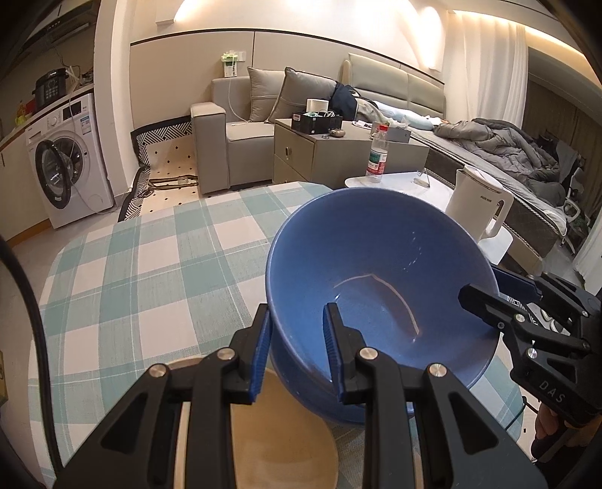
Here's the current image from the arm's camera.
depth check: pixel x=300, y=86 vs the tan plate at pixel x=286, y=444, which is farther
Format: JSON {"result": "pixel x=300, y=86"}
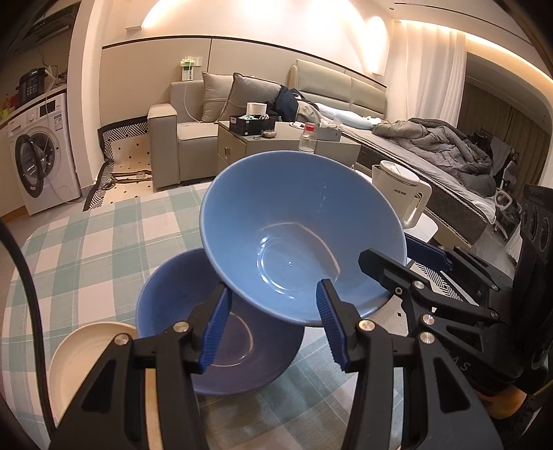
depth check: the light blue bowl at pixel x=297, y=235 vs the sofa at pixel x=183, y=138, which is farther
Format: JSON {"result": "sofa"}
